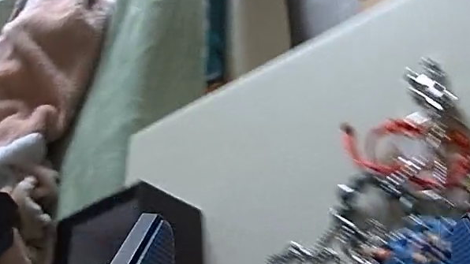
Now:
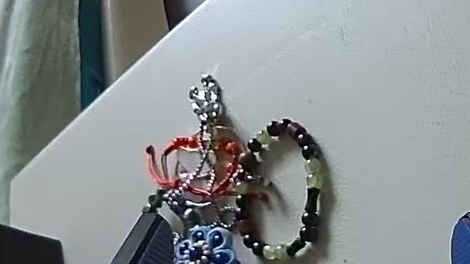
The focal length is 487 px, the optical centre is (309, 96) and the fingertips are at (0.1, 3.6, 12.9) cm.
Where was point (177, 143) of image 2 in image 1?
[394, 126]
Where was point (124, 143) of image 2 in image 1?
[295, 117]
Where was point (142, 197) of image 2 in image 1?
[331, 177]
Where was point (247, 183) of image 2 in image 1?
out of view
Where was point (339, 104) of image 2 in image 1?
out of view
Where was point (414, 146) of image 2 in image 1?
out of view
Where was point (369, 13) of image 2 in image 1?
out of view
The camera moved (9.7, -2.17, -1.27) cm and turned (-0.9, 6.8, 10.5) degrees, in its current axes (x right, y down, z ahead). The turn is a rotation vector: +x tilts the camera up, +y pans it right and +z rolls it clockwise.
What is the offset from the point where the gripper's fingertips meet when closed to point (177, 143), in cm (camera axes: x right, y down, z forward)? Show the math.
Match in image 1: (394, 126)
Lens distortion: small
Without the rotation = (394, 126) rotated by (0.9, -6.8, -10.5) degrees = (339, 107)
Disparity in x = 339 - 177 = 162 px
Pixels from centre = 339 - 309 = 30 px
Depth = (focal length × move right - pixels from centre × move ahead) / disparity = (487 × 9.7 - 30 × (-1.27)) / 162 = (4723.9 - (-38.1)) / 162 = 4762 / 162 = 29.4 cm
Right of the camera ≈ -8.2 cm
Down from the camera ≈ 2.9 cm
Offset = (right, down, depth) - fingertips = (-8.2, 2.9, 29.4) - (0.1, 3.6, 12.9) = (-8.3, -0.7, 16.5) cm
Between the fingers? no
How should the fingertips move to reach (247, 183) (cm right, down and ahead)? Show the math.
Match in image 1: out of view, so can't triangulate
Depth ≈ 25.3 cm
Right of the camera = (x - centre x) × depth / focal length = (247 - 309) × 25.3 / 487 = -3.2 cm
Down from the camera = (y - centre y) × depth / focal length = (183 - 96) × 25.3 / 487 = 4.5 cm
Offset = (right, down, depth) - fingertips = (-3.2, 4.5, 25.3) - (0.1, 3.6, 12.9) = (-3.3, 0.9, 12.4) cm
Between the fingers? no
